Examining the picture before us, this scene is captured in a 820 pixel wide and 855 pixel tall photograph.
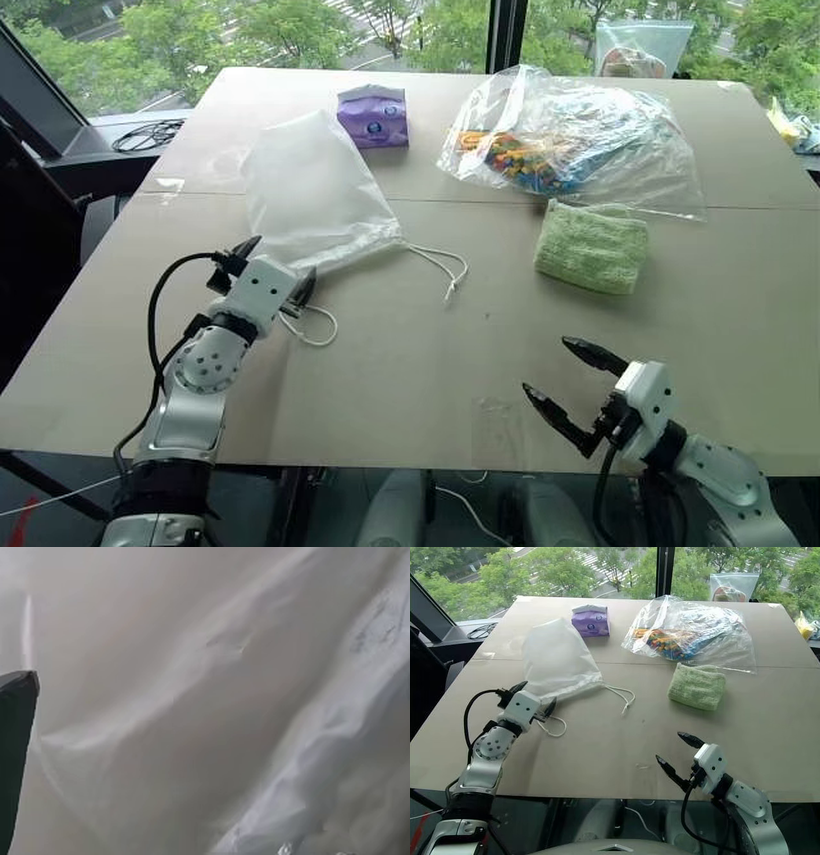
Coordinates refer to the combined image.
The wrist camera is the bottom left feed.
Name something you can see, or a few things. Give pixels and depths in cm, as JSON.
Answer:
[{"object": "translucent white drawstring bag", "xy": [285, 600], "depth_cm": 12.1}]

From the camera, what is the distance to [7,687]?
86 mm

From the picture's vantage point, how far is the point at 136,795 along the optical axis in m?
0.117

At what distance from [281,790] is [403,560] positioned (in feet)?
0.187

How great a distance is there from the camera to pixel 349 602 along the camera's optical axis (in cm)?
11.6

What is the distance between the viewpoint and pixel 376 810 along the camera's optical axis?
9.3 cm

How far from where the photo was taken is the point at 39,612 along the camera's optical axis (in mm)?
155

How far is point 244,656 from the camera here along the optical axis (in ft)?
0.396

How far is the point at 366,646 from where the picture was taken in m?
0.104

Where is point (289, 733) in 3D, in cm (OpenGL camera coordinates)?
(1.7, -0.6, -11.3)

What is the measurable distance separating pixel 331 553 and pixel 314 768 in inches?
2.13

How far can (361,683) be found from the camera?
0.097 metres

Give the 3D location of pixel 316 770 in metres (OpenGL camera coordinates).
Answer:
(0.018, -0.011, -0.090)
